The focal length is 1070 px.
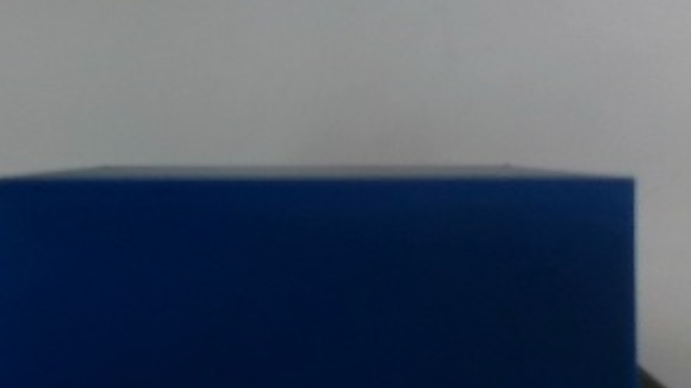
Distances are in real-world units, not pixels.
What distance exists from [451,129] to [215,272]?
174 millimetres

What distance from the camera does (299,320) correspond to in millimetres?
87

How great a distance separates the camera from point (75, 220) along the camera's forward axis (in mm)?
86

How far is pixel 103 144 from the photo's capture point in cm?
25.1

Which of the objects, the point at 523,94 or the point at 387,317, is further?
the point at 523,94

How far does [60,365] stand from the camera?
8.6cm

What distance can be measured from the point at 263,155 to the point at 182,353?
169 millimetres

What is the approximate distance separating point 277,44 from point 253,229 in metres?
0.17

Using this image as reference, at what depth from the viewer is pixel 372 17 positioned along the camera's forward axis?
0.25 meters

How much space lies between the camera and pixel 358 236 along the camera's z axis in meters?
0.09

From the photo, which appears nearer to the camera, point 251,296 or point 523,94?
point 251,296

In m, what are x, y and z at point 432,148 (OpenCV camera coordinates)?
(0.020, -0.011, 0.255)

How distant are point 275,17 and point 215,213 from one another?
0.17 metres

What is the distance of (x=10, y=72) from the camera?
9.80 inches

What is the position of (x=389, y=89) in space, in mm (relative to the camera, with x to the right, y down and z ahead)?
(10, -25, 255)

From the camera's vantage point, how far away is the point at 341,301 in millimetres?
87

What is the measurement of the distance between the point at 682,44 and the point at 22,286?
0.20 m

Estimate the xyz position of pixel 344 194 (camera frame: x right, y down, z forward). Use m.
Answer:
(0.000, 0.000, 0.087)

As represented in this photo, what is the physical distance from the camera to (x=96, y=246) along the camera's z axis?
0.09 m

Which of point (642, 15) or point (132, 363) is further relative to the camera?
point (642, 15)

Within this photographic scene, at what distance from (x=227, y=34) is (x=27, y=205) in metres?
0.17
